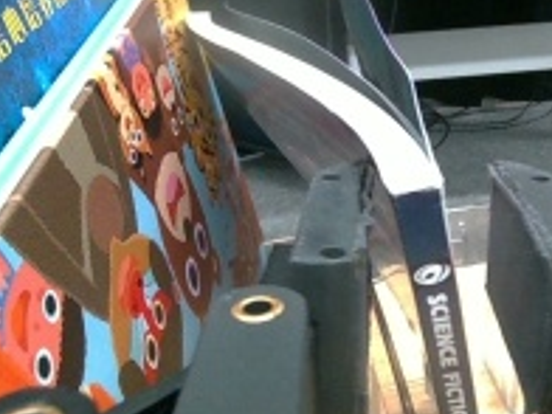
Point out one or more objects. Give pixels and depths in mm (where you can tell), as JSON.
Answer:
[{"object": "picture book", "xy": [125, 249], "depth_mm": 138}, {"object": "thin magazine", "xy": [412, 249]}]

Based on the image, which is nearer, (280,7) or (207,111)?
(207,111)

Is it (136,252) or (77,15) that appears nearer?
(136,252)

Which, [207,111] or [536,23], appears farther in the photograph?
[536,23]

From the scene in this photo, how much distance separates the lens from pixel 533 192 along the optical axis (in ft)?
0.290

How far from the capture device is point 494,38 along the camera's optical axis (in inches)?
67.71

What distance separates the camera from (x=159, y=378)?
0.133 metres

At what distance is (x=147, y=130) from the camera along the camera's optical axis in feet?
0.547

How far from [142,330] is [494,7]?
190.0 centimetres

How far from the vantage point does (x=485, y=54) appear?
1.743 metres

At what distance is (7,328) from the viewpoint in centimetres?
9.2

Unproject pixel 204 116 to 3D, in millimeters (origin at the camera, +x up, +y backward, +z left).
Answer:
(33, -227, 25)

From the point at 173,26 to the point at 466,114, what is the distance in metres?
2.017

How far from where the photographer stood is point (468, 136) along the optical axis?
1942mm

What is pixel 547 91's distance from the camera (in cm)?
204.8

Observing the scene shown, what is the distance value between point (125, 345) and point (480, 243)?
8.98 inches

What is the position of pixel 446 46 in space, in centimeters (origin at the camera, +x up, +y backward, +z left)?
(47.5, -173.6, -50.4)

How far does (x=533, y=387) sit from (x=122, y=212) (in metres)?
0.094
